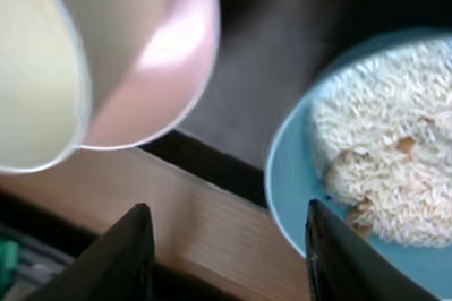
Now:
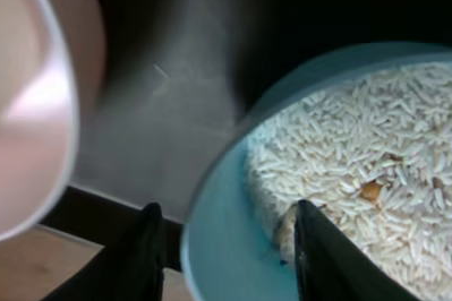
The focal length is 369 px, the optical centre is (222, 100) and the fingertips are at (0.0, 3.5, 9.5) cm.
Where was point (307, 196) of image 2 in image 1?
[354, 146]
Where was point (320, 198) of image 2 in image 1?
[364, 147]
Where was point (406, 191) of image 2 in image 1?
[434, 146]
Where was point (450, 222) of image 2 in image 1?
out of view
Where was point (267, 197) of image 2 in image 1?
[321, 144]
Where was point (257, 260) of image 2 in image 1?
[311, 194]
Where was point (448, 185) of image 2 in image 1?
out of view
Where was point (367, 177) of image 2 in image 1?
[404, 133]
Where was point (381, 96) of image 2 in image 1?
[423, 71]
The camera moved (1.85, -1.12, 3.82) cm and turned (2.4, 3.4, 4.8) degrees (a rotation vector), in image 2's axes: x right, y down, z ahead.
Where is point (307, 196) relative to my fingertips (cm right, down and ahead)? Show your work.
In image 1: (354, 146)
Lens distortion: small
Without the rotation = (354, 146) rotated by (-2.4, -3.4, -4.8) degrees = (334, 151)
Shift in y = 151 - 196 = -45 px
Pixels from centre = 151 - 100 = 51 px
Depth = (focal length * move down - pixels from centre * move ahead) / shift = (369 * (-1.12) - 51 * 3.82) / (-45) = (-413.28 - 194.82) / (-45) = -608.1 / (-45) = 13.5 cm
Right of the camera = (x - centre x) * depth / focal length = (307 - 222) * 13.5 / 369 = 3.1 cm
Down from the camera = (y - centre y) * depth / focal length = (196 - 100) * 13.5 / 369 = 3.5 cm
Offset = (right, down, depth) - fingertips = (3.1, 3.5, 13.5) - (0.0, 3.5, 9.5) = (3.1, 0.0, 4.0) cm
Between the fingers? no
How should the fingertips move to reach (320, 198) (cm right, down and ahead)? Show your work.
In image 1: (364, 147)
Lens distortion: small
Without the rotation = (364, 147) rotated by (-2.4, -3.4, -4.8) degrees = (344, 151)
Shift in y = 151 - 198 = -47 px
Pixels from centre = 151 - 100 = 51 px
Depth = (focal length * move down - pixels from centre * move ahead) / shift = (369 * (-1.12) - 51 * 3.82) / (-47) = (-413.28 - 194.82) / (-47) = -608.1 / (-47) = 12.9 cm
Right of the camera = (x - centre x) * depth / focal length = (320 - 222) * 12.9 / 369 = 3.4 cm
Down from the camera = (y - centre y) * depth / focal length = (198 - 100) * 12.9 / 369 = 3.4 cm
Offset = (right, down, depth) - fingertips = (3.4, 3.4, 12.9) - (0.0, 3.5, 9.5) = (3.4, -0.1, 3.4) cm
Between the fingers? no
